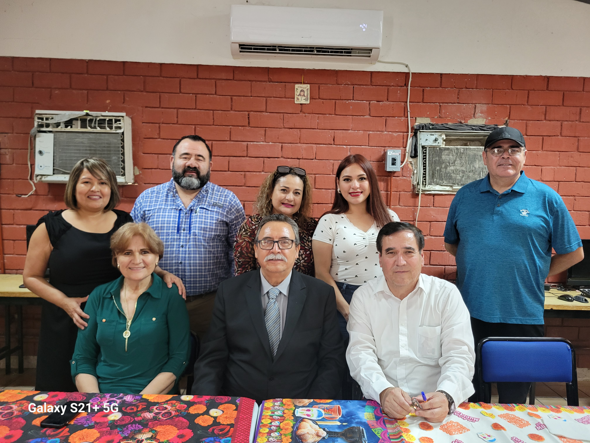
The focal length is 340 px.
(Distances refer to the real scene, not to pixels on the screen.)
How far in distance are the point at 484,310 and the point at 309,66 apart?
93.5 inches

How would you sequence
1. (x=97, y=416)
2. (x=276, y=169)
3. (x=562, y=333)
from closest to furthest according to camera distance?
1. (x=97, y=416)
2. (x=276, y=169)
3. (x=562, y=333)

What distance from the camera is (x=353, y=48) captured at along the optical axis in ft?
9.64

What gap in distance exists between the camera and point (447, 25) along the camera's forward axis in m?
3.07

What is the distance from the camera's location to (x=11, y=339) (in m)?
3.19

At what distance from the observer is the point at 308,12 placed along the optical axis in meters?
2.85

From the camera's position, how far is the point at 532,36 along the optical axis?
10.2ft

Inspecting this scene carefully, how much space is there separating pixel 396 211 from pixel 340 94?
3.89ft

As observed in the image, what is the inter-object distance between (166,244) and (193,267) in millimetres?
229

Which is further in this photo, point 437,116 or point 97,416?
point 437,116

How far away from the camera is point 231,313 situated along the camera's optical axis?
1.63 meters

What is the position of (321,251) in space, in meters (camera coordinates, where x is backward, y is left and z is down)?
(-2.09, -0.16, 0.18)

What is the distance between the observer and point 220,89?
307 cm

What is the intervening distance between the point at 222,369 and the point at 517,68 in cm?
348

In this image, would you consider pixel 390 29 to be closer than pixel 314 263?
No

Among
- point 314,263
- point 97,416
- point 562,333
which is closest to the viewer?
point 97,416

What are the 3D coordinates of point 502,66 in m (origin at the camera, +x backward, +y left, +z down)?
(-3.12, -1.87, -1.40)

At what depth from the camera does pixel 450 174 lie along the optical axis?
10.4ft

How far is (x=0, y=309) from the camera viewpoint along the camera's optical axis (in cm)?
317

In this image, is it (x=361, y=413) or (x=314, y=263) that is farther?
(x=314, y=263)

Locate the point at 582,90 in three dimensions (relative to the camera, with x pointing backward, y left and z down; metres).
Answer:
(-3.16, -2.63, -1.20)

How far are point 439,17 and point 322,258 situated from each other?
2.51 meters

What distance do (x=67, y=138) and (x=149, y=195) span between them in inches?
54.2
